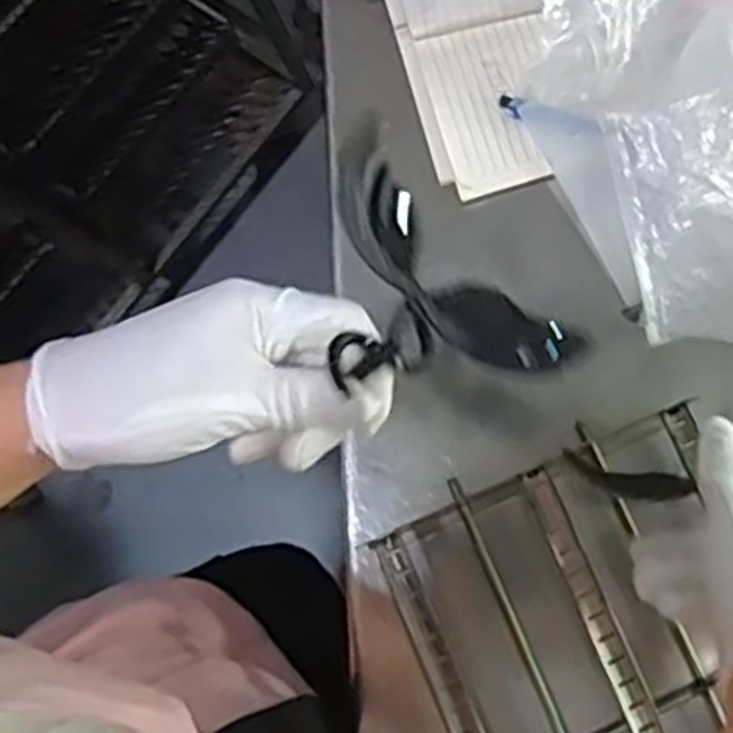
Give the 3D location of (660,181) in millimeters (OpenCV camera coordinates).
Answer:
(182, -115, 550)

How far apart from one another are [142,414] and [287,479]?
42.87 inches

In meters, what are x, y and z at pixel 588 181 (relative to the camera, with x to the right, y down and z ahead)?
(0.143, -0.120, 0.577)

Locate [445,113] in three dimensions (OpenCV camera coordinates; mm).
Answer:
(53, -168, 604)

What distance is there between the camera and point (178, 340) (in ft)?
1.209

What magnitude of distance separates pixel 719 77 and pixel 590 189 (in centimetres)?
10.6

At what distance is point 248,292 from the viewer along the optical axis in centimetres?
37.3

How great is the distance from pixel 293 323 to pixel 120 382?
65 mm

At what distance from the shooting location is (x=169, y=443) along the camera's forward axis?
1.211 ft

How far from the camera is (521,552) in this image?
566 millimetres

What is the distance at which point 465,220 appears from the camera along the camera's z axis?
0.638 m

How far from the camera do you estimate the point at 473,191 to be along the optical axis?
59.3 centimetres

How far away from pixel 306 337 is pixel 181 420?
55 mm

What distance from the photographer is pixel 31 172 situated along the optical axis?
45.39 inches

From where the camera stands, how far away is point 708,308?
1.813 ft

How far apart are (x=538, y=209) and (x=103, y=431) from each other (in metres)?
0.361

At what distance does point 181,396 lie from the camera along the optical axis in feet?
1.195
